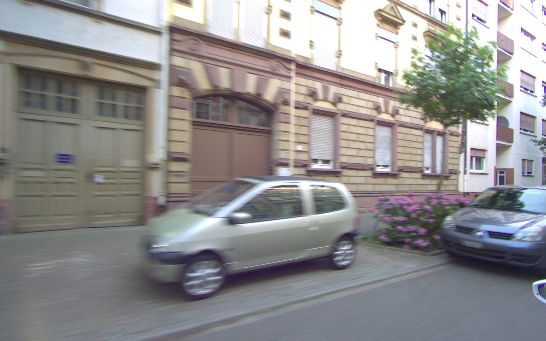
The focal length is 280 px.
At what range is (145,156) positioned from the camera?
7.10 m

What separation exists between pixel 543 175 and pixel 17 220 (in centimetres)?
3123

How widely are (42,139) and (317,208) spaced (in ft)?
20.3

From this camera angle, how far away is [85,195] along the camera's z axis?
6636mm

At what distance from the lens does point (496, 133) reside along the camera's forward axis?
17.2 metres

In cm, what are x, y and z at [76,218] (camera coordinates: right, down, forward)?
(-462, 103, 651)

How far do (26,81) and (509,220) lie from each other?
10.9m

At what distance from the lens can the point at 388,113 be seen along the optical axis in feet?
39.3

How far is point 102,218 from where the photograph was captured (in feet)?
22.4

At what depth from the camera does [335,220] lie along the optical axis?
14.7ft

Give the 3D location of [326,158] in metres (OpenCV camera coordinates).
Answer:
(1.98, -0.50, 10.70)

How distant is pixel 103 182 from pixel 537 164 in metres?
27.4

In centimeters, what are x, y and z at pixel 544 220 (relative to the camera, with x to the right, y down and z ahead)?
(428, 73, 445)

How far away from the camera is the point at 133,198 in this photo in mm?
7140

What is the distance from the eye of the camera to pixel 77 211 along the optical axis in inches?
258

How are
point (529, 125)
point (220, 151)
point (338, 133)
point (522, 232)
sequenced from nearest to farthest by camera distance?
1. point (522, 232)
2. point (220, 151)
3. point (338, 133)
4. point (529, 125)

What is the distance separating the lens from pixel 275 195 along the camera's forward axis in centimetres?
434

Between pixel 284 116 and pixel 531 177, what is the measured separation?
2132 cm

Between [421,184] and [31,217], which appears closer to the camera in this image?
[31,217]

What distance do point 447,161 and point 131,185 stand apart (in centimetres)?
1451

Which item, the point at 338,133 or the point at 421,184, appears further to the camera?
the point at 421,184

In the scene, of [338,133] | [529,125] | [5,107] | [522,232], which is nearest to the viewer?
[522,232]

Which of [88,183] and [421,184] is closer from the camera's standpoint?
[88,183]
